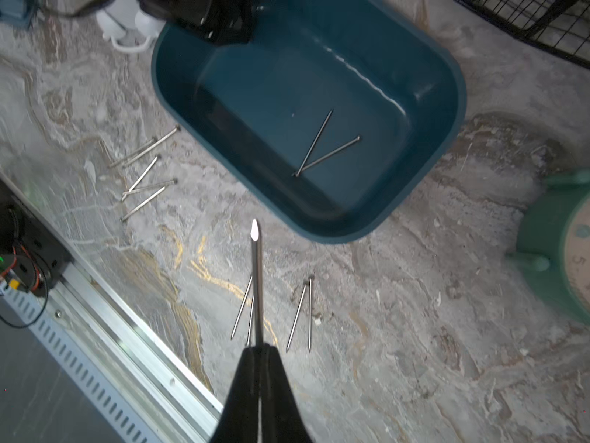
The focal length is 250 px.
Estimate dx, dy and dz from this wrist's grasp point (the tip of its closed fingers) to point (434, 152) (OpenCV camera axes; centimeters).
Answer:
(11.1, -9.7, 10.1)

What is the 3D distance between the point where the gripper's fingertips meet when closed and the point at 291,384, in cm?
21.1

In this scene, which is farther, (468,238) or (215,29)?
(468,238)

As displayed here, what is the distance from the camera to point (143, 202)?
0.912ft

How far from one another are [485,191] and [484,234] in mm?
38

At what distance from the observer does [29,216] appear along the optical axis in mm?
290

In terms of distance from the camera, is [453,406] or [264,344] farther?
[453,406]

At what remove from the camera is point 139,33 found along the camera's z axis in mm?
279

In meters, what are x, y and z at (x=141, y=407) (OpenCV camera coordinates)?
(-0.191, 0.215, 0.287)

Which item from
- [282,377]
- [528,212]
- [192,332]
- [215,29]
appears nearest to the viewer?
[282,377]

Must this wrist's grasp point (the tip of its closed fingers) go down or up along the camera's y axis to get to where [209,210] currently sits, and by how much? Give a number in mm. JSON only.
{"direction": "up", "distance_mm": 62}

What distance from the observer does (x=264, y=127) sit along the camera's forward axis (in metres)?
0.27

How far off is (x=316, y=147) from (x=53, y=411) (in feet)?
1.52

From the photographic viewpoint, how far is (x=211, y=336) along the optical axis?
27.8 cm

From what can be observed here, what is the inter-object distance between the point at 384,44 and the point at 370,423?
33.9 cm

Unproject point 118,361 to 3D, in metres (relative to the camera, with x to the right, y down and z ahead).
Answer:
(-0.223, 0.164, 0.288)

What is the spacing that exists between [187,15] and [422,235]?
0.878 ft

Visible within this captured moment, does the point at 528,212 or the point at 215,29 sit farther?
the point at 528,212

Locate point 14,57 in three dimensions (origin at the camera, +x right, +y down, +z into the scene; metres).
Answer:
(-0.383, -0.209, 0.293)

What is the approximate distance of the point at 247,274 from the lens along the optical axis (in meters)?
0.27

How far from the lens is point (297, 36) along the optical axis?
26.4cm

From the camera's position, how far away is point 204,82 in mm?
273

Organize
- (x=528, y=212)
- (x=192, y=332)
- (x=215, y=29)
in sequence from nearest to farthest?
(x=215, y=29), (x=528, y=212), (x=192, y=332)

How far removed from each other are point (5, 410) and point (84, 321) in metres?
0.18

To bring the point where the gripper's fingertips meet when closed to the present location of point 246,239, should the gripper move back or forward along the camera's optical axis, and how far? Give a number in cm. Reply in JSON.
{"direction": "forward", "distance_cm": 17.8}

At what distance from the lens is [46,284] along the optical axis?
0.28 meters

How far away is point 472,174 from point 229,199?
24.1 cm
